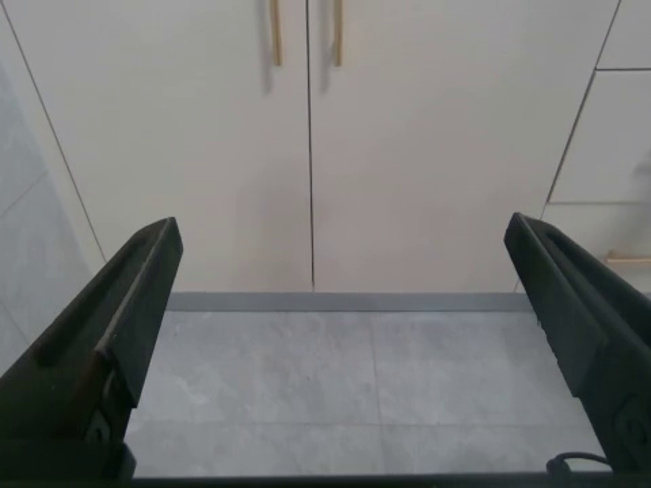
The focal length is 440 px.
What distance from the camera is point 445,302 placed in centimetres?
101.3

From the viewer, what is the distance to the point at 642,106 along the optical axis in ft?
2.228

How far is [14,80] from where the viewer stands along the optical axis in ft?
2.021

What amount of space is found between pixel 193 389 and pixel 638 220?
0.911 meters

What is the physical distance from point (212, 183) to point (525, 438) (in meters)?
0.723

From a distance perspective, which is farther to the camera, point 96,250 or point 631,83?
point 96,250

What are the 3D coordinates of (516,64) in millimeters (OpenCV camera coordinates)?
(270, -257, 630)

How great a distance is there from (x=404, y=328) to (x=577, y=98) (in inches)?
22.00

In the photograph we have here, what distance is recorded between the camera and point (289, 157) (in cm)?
71.5

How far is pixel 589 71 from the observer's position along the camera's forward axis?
25.22 inches

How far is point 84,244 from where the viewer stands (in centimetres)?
81.0

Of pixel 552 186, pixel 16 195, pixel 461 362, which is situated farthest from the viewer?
pixel 461 362

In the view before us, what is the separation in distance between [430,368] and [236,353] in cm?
40.9

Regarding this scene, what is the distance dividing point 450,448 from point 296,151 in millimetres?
584

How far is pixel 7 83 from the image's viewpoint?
610mm

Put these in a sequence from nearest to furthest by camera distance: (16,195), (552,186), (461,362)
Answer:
(16,195), (552,186), (461,362)

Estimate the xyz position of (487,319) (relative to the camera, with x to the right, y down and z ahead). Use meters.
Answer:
(0.368, 0.173, 1.006)

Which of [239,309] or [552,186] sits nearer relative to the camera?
[552,186]

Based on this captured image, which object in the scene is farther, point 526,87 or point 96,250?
point 96,250

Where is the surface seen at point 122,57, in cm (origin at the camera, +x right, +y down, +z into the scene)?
(-28.7, -26.2, 60.3)

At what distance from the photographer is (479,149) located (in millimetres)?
717

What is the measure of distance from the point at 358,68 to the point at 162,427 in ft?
2.311

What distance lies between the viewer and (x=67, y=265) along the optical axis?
0.765m
